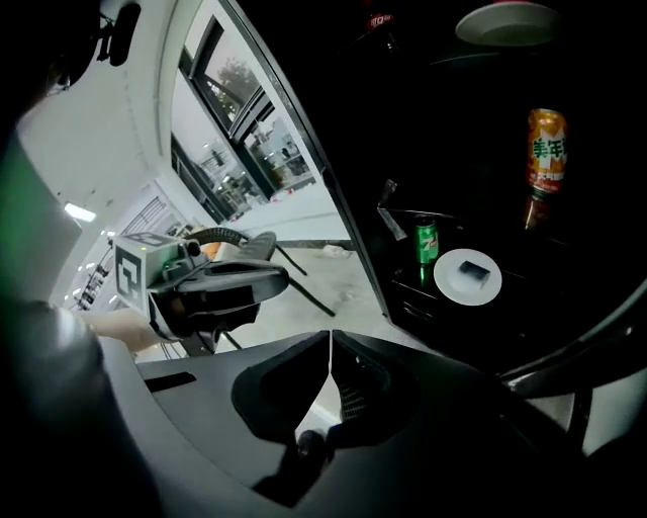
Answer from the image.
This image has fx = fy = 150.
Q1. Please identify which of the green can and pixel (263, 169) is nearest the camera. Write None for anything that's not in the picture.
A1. The green can.

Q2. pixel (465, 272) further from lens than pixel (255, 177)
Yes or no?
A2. No.

